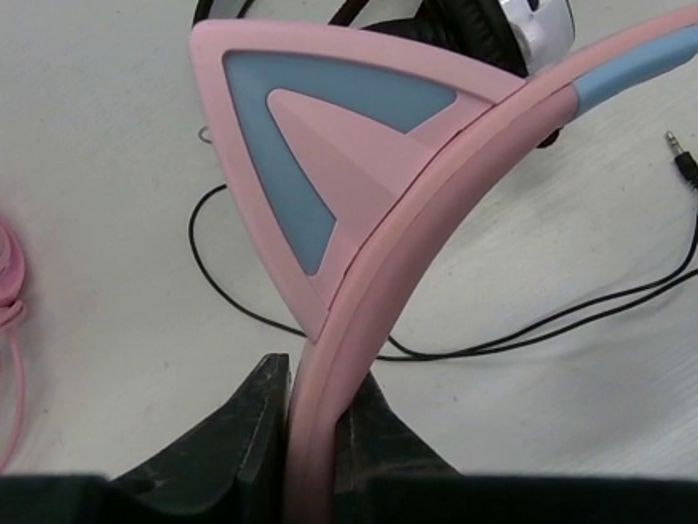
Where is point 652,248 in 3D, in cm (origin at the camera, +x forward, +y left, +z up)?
(34.3, -16.5, 0.7)

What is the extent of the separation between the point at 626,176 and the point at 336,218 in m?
0.293

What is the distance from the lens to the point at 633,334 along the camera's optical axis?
341 mm

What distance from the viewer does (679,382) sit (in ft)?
1.094

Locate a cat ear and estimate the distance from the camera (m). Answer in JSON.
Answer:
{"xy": [321, 152], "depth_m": 0.103}

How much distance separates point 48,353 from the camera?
0.413 meters

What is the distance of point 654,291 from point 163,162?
30.4 cm

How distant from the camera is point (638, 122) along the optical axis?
1.151 feet

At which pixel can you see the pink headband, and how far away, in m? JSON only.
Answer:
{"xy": [481, 112], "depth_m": 0.102}

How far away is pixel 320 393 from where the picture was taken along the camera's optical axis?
10.3cm

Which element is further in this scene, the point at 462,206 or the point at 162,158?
the point at 162,158

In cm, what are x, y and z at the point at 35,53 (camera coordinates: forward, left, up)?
(43.6, 21.6, 14.3)

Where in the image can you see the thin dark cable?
[593, 301]

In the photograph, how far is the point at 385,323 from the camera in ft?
0.345

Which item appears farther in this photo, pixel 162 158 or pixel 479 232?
pixel 162 158

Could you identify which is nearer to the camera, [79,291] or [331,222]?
[331,222]

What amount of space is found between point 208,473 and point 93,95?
0.402m

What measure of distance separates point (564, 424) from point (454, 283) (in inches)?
3.90

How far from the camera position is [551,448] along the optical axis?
34.3 cm

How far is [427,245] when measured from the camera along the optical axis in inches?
4.06
